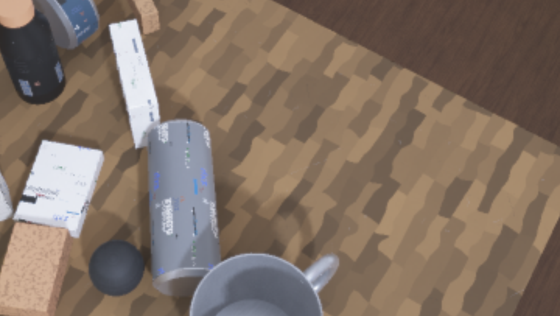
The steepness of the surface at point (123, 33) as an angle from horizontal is 0°.
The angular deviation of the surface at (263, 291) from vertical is 11°.
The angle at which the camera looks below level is 62°.
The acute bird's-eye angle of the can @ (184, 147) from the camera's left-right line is 83°.
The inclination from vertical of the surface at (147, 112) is 1°.
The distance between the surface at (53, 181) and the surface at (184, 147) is 0.116 m.
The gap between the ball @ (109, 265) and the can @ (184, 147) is 0.006 m.
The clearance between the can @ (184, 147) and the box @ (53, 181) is 0.040 m.
